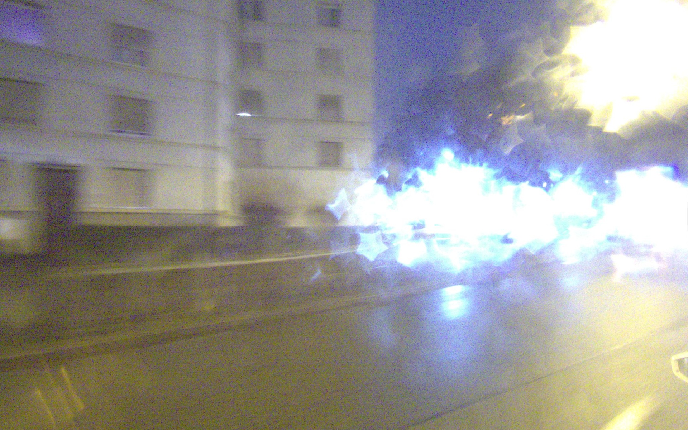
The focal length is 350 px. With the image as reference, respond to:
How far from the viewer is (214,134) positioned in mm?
17189

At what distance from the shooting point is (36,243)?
1404 centimetres

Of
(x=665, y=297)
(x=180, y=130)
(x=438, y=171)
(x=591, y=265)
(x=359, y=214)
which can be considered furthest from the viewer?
(x=438, y=171)

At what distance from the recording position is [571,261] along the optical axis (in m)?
11.6

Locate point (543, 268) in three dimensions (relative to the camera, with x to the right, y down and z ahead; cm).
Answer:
(574, 144, 1030)

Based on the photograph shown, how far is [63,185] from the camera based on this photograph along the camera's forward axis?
14462mm

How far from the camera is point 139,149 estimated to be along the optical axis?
15.6 meters

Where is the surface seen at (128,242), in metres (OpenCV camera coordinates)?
(-5.83, 0.62, 9.41)

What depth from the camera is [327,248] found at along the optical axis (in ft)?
47.2

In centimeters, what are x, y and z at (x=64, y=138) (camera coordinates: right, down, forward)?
(-1139, -305, 1426)

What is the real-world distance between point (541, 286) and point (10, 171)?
1824 cm

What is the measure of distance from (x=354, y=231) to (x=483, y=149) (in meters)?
15.5

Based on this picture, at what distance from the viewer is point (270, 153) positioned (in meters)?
22.8

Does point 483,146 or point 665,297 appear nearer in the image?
point 665,297

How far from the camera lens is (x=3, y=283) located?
7792 millimetres

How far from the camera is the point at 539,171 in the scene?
2754 centimetres

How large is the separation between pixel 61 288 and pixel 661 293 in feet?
41.1

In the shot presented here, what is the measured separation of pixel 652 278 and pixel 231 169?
19778 millimetres

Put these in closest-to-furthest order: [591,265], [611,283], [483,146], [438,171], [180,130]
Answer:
[611,283], [591,265], [180,130], [483,146], [438,171]

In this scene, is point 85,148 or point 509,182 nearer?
point 85,148

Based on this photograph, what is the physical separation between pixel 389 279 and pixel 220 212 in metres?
11.7

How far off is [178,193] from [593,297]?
15.9 m

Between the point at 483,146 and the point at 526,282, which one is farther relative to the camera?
the point at 483,146
